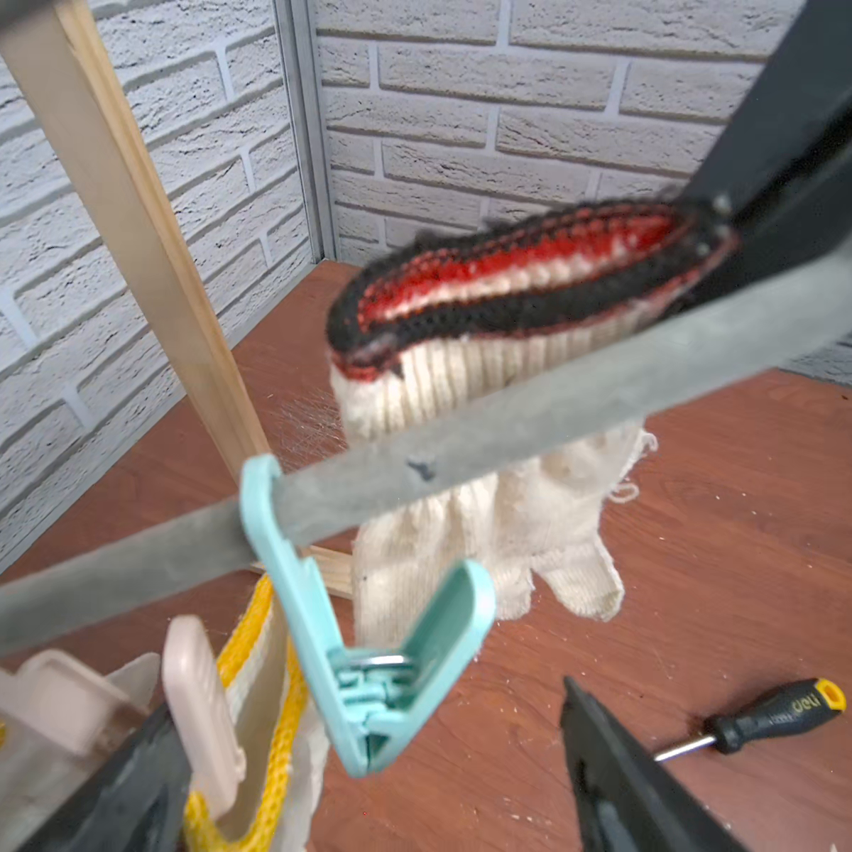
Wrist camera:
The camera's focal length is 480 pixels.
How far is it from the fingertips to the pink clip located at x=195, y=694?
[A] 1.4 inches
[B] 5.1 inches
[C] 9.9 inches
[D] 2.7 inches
A
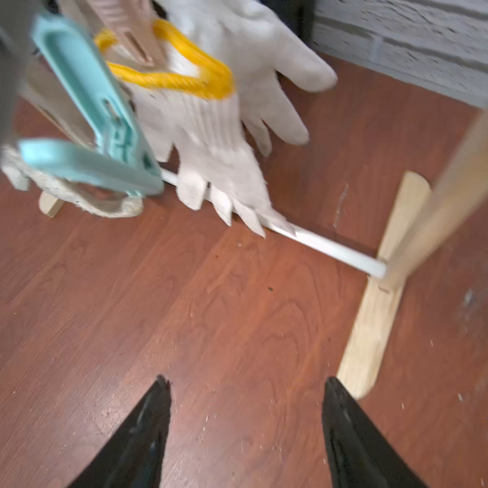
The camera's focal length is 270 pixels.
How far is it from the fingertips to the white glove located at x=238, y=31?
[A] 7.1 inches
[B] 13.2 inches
A
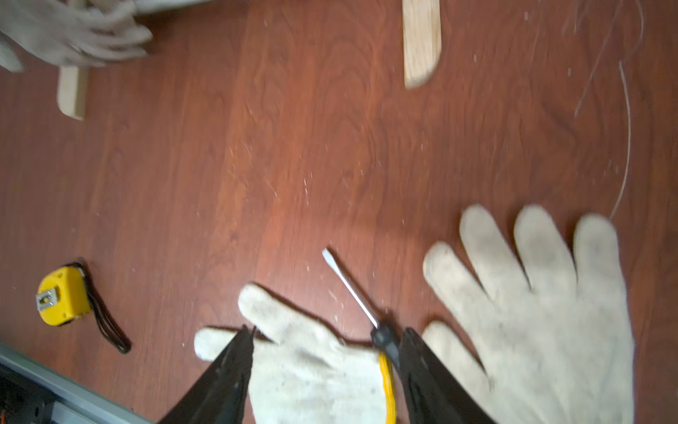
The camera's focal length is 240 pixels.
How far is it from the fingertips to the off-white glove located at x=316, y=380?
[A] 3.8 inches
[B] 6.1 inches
B
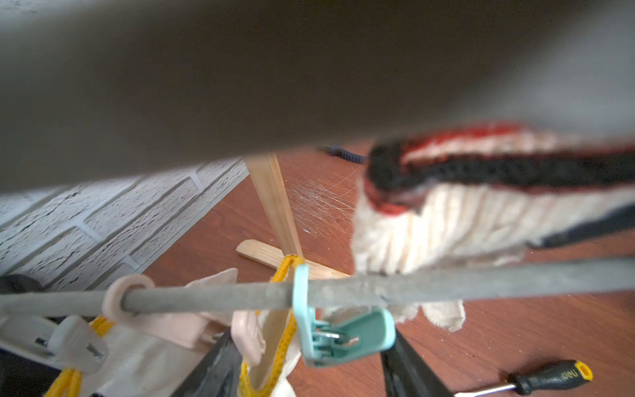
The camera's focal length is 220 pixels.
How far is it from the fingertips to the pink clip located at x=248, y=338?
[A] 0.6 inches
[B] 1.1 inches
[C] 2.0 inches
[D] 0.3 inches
B
